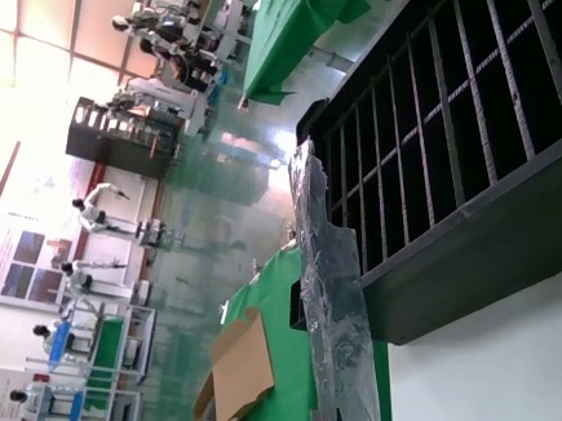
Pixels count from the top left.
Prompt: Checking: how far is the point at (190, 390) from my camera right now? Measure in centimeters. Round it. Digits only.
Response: 444

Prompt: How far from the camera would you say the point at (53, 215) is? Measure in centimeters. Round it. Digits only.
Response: 787

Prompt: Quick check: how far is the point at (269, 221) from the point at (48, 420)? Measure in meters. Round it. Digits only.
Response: 4.29

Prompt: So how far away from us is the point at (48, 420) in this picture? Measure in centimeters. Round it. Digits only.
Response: 602

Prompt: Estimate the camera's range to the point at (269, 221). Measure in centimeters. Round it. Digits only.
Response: 373

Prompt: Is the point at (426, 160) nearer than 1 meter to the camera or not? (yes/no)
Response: yes

